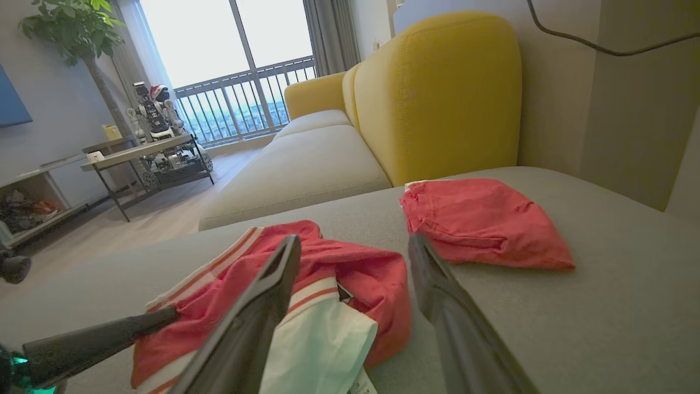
The distance from the camera to the spot at (179, 165) is 9.1 feet.
Along the camera's viewing axis, the spot at (294, 193) is 2.4 feet out.
The 3D distance between the spot at (625, 273) and the spot at (99, 119) comes to 13.5 feet.
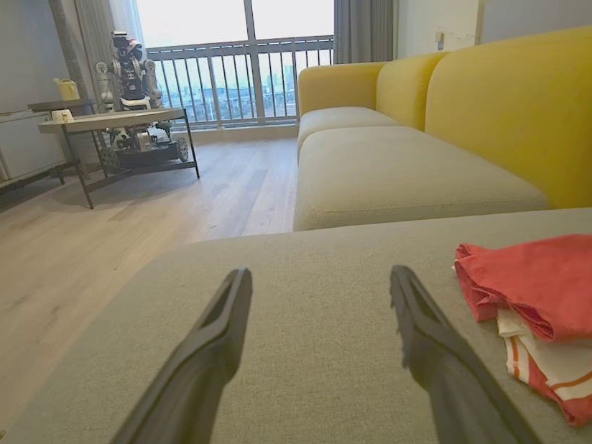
The distance from the camera to the spot at (137, 75) is 9.0 feet.
Along the camera's viewing axis, the spot at (395, 14) is 11.1 feet out.
The 3D distance between the spot at (190, 268) and the spot at (195, 201) comes to 5.3 feet.
